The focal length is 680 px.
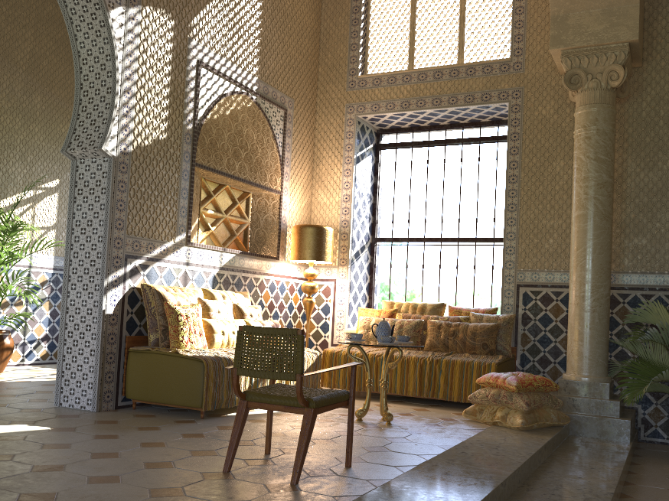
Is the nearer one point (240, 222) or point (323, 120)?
point (240, 222)

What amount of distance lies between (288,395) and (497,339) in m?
5.71

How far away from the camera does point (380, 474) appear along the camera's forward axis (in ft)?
18.5

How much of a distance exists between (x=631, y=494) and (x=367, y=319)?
17.7ft

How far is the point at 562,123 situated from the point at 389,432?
6071 mm

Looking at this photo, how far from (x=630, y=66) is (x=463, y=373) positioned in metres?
5.16

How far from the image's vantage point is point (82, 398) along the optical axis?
8.25 metres

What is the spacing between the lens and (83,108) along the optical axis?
8.68 m

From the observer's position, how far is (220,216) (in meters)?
10.8

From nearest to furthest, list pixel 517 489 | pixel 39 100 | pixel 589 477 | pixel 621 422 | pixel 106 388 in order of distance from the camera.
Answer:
1. pixel 517 489
2. pixel 589 477
3. pixel 106 388
4. pixel 621 422
5. pixel 39 100

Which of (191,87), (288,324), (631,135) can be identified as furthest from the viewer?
(288,324)

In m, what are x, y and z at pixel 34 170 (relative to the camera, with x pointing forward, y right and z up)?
(13.46, -5.84, 1.54)

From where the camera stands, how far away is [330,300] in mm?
12481

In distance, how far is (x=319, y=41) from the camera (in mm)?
13140

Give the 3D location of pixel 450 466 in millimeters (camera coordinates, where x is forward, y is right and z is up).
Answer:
(6051, 1053, -1966)

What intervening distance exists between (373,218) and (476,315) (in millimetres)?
3374

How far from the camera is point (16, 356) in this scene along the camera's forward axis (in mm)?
13045

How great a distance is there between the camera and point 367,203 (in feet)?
42.9

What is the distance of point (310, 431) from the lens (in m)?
5.37

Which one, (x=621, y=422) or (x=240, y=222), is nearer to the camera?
(x=621, y=422)

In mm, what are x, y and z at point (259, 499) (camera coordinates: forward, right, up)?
(4733, -532, -1762)

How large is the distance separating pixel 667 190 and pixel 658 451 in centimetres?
384

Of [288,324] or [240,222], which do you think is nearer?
[240,222]
